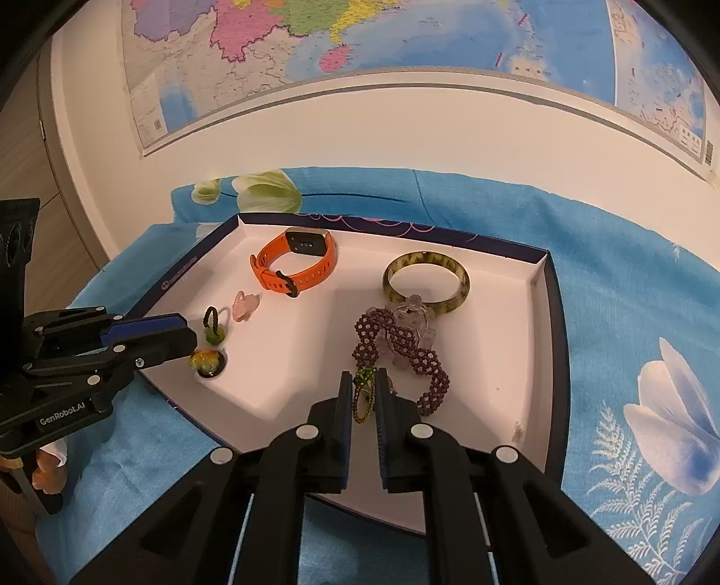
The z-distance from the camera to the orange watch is 8.9 inches.
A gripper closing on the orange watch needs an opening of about 2.6 inches.
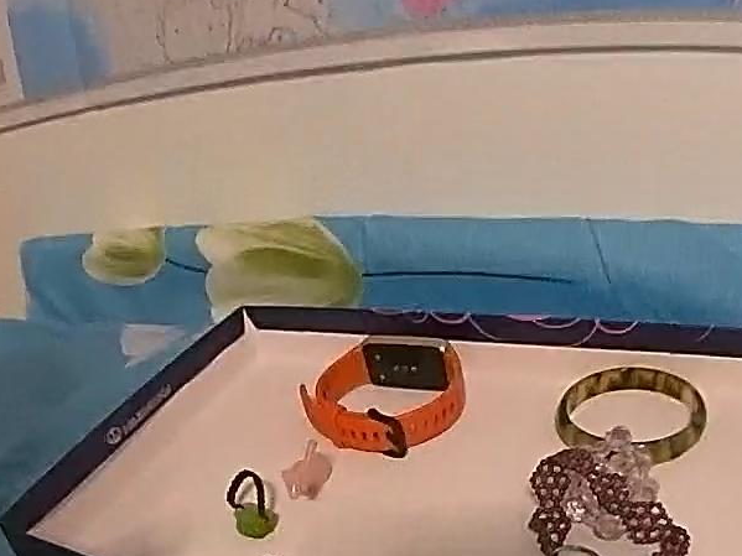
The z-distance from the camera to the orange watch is 13.8 inches.
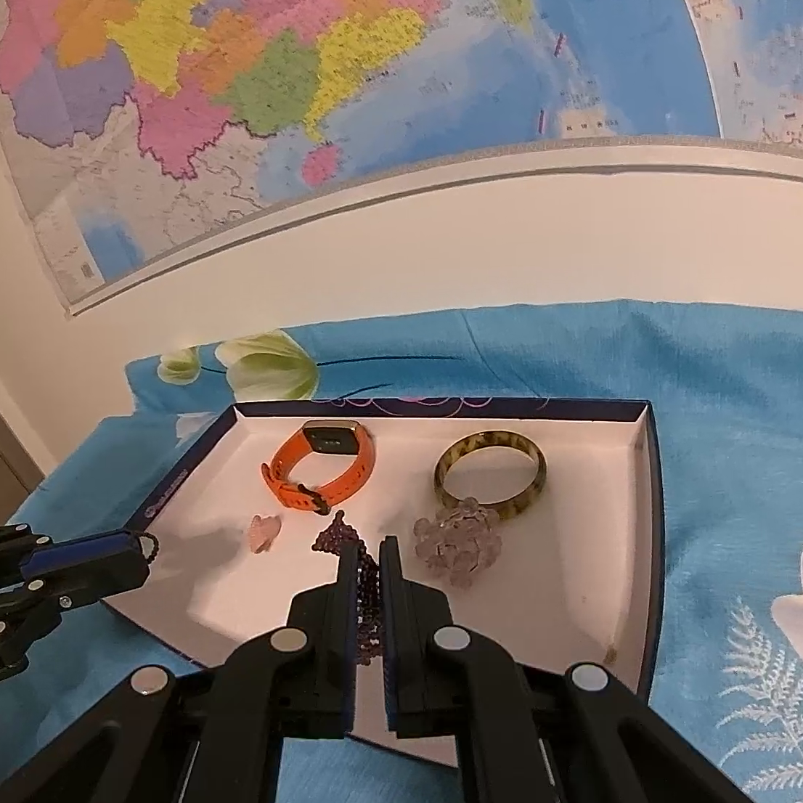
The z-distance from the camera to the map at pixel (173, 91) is 10.5 inches.
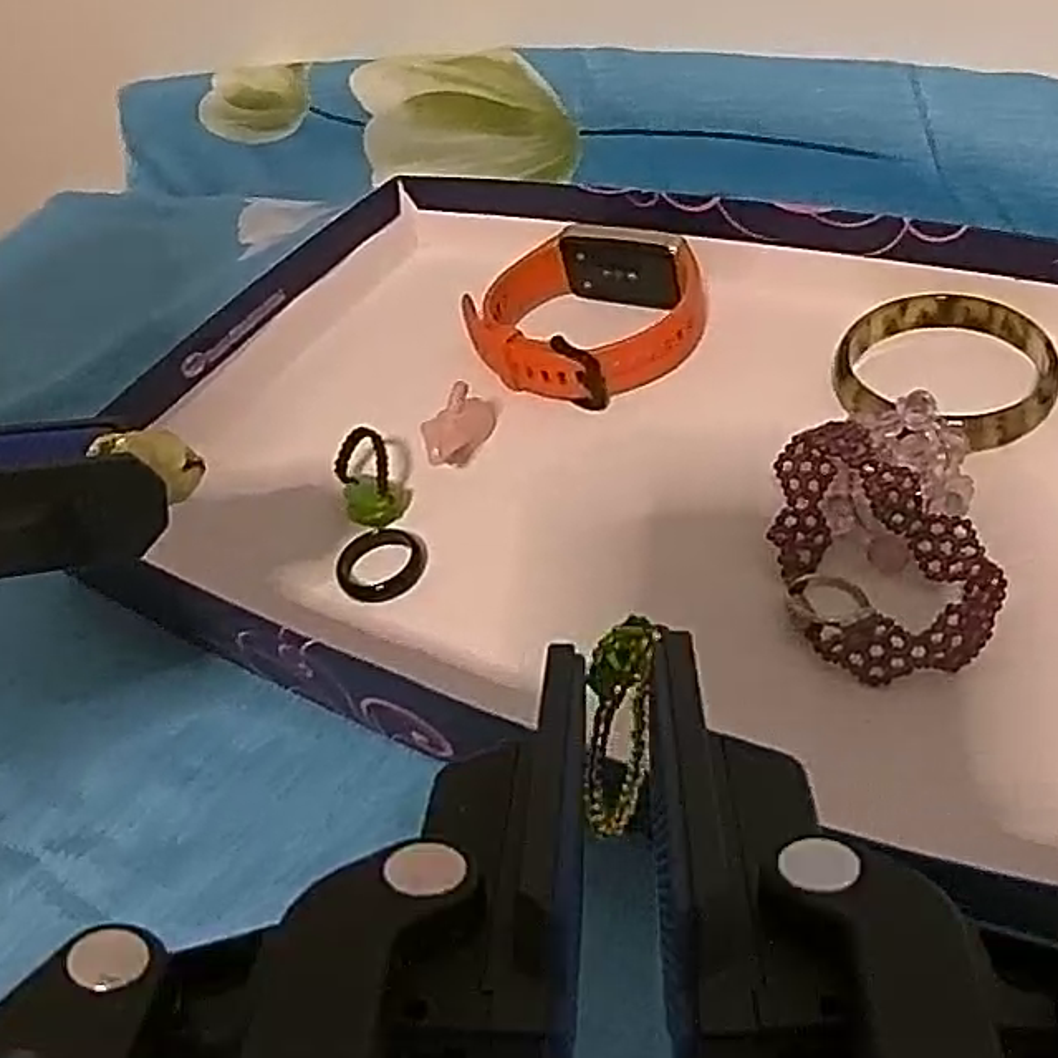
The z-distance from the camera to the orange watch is 12.5 inches.
